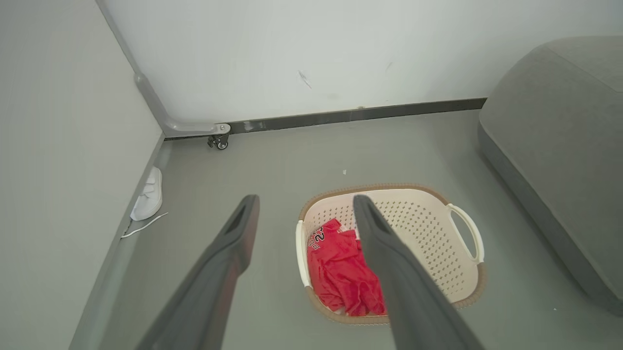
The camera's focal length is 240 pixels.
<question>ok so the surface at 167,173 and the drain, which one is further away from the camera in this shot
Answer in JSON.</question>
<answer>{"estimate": null}</answer>
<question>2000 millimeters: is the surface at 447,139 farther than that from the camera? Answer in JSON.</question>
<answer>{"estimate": false}</answer>
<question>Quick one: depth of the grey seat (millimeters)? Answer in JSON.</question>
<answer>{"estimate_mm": 428}</answer>
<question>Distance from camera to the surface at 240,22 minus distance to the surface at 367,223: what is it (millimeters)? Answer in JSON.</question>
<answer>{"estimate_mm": 478}</answer>
